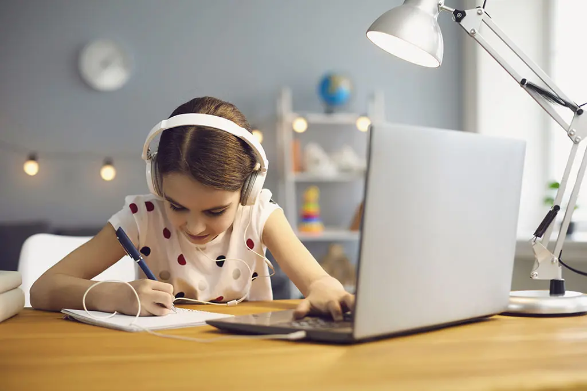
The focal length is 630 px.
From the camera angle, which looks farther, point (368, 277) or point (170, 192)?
point (170, 192)

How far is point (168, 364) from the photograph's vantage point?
0.60 m

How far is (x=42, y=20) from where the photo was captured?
3.82 m

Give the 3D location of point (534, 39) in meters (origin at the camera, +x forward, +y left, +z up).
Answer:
(3.61, -1.37, 0.89)

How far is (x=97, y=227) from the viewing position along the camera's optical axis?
12.2ft

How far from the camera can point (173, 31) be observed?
397 cm

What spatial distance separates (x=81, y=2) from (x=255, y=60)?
1.12 m

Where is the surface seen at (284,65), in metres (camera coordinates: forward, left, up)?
(4.09, 0.06, 0.84)

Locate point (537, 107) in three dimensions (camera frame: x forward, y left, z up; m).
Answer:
(3.60, -1.39, 0.50)

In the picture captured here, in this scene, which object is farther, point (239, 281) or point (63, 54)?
point (63, 54)

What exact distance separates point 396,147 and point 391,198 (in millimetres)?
53

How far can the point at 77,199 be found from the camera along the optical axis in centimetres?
385

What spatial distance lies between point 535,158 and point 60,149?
2.80m

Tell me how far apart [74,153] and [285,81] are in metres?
1.40

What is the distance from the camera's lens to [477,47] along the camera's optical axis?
12.6 ft

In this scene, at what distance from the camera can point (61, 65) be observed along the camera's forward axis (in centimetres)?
383

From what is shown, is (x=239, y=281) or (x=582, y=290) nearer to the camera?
(x=239, y=281)

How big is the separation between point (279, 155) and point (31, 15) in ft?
5.61

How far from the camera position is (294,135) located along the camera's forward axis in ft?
13.4

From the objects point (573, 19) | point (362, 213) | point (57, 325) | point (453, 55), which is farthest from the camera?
point (453, 55)

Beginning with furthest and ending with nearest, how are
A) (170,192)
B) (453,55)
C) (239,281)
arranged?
(453,55), (239,281), (170,192)

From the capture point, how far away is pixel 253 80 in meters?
4.07

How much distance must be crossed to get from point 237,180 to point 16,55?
3.15m
